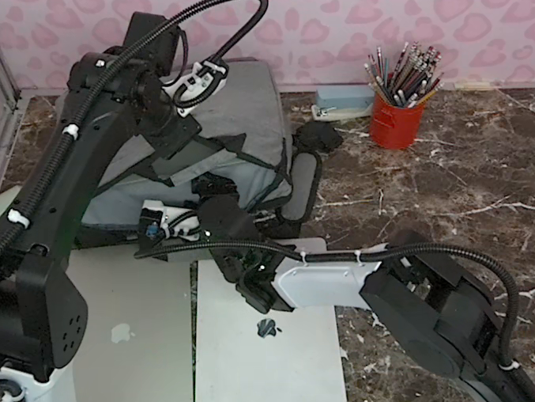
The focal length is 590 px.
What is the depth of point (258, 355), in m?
0.876
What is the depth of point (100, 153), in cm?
56.5
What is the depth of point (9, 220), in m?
0.492
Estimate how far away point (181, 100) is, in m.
0.743
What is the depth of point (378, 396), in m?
0.846
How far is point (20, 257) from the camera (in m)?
0.489
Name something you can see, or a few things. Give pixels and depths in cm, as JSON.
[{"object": "bundle of coloured pencils", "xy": [415, 75], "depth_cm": 104.2}, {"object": "red pencil cup", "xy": [390, 125], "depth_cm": 108.3}]
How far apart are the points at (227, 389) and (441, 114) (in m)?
0.678
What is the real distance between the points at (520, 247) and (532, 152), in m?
0.221
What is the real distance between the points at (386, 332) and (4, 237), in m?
0.613
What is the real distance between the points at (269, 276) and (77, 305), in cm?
27.8
